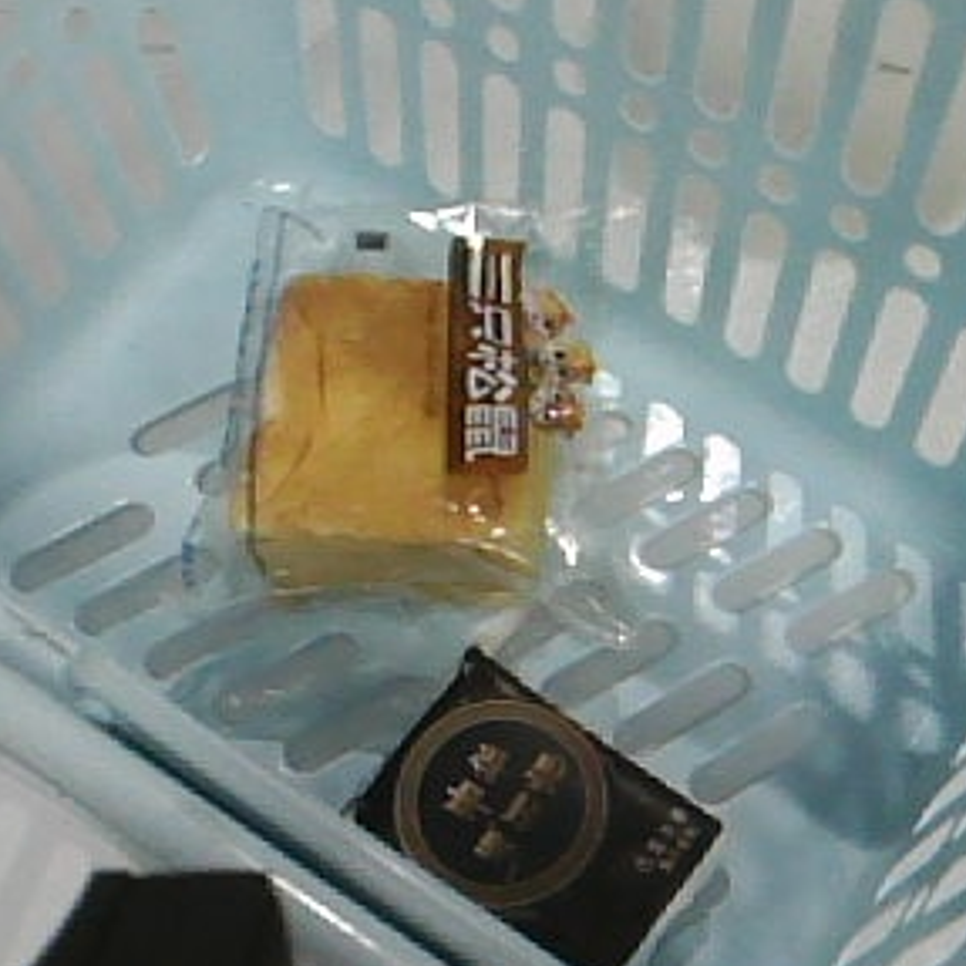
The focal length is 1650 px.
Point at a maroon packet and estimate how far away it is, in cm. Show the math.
Position in the image: (503, 799)
Edges: (411, 731), (663, 911)
Size in the image = √((663 - 411)² + (911 - 731)²) = 310 px
True size ≈ 7.0 cm
Distance from the camera = focal length × true size / size in the image = 1650 × 7.0 / 310 = 37.3 cm
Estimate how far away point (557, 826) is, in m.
0.37
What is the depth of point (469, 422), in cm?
38.3
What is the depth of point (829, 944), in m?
0.39
